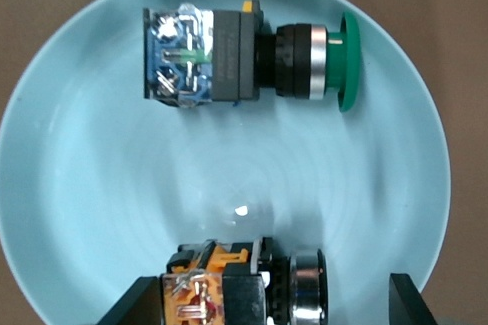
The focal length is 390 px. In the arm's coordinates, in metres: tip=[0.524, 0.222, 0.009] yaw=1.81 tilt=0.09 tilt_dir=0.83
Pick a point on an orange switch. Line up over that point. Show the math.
Orange switch: at (240, 296)
Going straight down, the gripper lands at: (276, 282)
Offset right in the picture ~ -0.014 m
Offset up in the picture ~ 0.001 m
Picture right, in the arm's axes = (cos(yaw), sin(yaw)) = (cos(1.81), sin(1.81)) = (-0.237, 0.972)
Picture up, in the arm's axes = (-sin(yaw), cos(yaw)) = (-0.972, -0.237)
Move = offset right * picture right + offset up * picture up = -0.014 * (-0.237, 0.972) + 0.001 * (-0.972, -0.237) = (0.002, -0.014) m
Goal = tip + move = (0.524, 0.222) + (0.002, -0.014) = (0.526, 0.208) m
Length of the move = sqrt(0.002**2 + (-0.014)**2) = 0.014 m
Lined up to begin with (within 0.02 m)? 0.014 < 0.02, so yes
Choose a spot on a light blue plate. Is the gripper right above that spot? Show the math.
Light blue plate: at (68, 181)
Going straight down, the gripper lands at: (276, 282)
Offset right in the picture ~ -0.090 m
Offset up in the picture ~ 0.043 m
Picture right, in the arm's axes = (cos(yaw), sin(yaw)) = (cos(1.81), sin(1.81)) = (-0.237, 0.972)
Picture up, in the arm's axes = (-sin(yaw), cos(yaw)) = (-0.972, -0.237)
Move = offset right * picture right + offset up * picture up = -0.090 * (-0.237, 0.972) + 0.043 * (-0.972, -0.237) = (-0.020, -0.098) m
Goal = tip + move = (0.524, 0.222) + (-0.020, -0.098) = (0.504, 0.124) m
Length of the move = sqrt((-0.020)**2 + (-0.098)**2) = 0.100 m
Lined up (within 0.02 m)? 0.100 >= 0.02, so no
